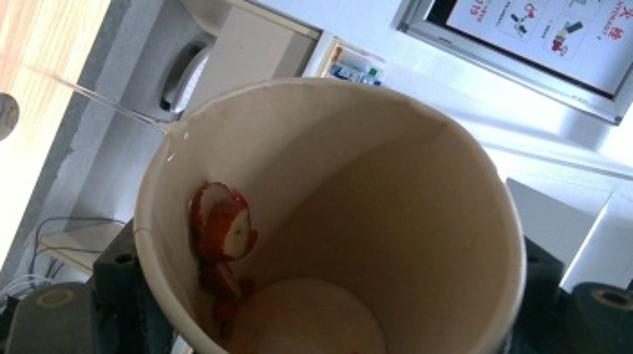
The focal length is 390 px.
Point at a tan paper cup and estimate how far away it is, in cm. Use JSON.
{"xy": [366, 179], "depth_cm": 12.2}
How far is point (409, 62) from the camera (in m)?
1.377
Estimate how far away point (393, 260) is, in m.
0.128
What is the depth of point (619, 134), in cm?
133.2
